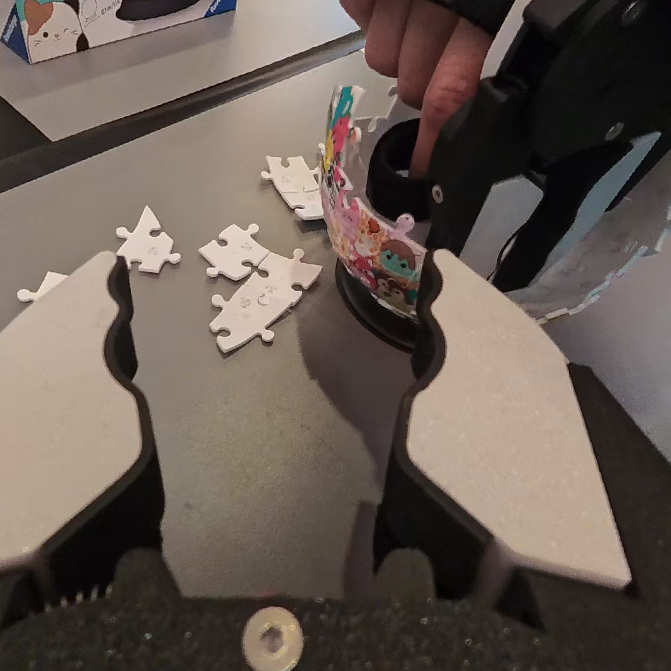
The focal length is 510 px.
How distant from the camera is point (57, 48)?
12.31 inches

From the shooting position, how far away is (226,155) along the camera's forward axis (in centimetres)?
29.2

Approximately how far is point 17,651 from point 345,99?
0.172 meters

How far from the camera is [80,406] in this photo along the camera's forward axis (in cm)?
7.7

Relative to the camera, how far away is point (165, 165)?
0.908ft

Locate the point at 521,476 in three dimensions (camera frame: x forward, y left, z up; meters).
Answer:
(0.075, -0.025, -0.018)

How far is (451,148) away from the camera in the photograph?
14.4 centimetres

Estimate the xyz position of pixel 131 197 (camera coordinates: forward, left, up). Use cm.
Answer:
(25.6, 11.1, 7.5)

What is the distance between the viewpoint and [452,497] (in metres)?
0.071

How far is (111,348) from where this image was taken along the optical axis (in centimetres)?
8.8

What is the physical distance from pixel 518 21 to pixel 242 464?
0.531 feet

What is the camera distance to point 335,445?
203mm

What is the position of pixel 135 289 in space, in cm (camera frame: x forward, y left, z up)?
(22.3, 9.3, 2.2)

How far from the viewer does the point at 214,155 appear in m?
0.290
